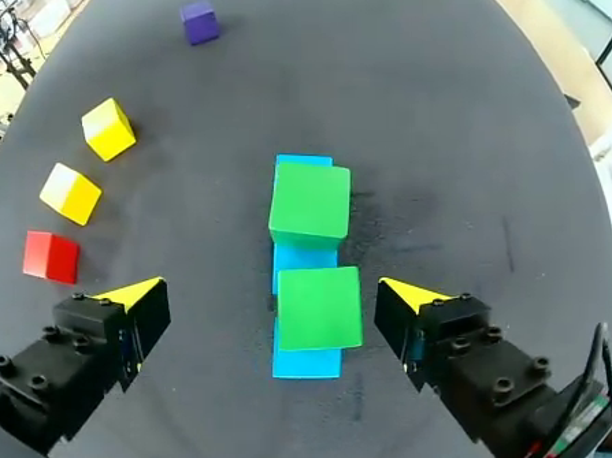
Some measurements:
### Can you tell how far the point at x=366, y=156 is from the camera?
~18.5 centimeters.

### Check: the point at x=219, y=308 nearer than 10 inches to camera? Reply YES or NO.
YES.

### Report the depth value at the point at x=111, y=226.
~16.6 centimeters.

